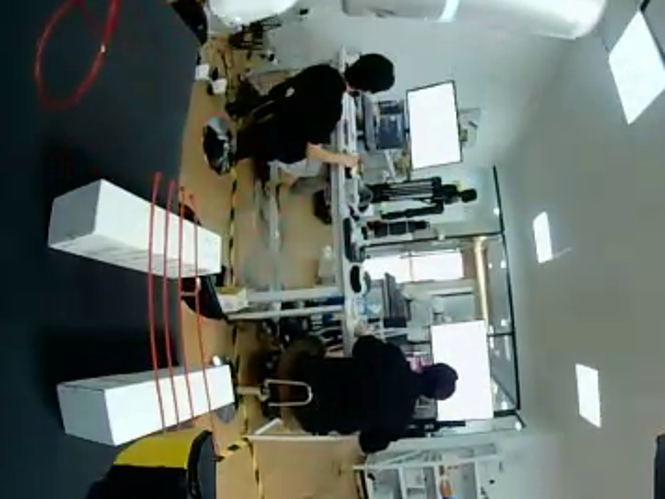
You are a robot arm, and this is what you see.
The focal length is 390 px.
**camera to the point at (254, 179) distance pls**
2.78 m

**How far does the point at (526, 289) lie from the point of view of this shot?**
4.91 m

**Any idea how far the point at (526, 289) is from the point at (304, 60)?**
4.07 m

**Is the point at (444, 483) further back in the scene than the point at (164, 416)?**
Yes

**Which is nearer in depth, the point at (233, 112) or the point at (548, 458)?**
The point at (233, 112)

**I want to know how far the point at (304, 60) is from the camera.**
3.33 m

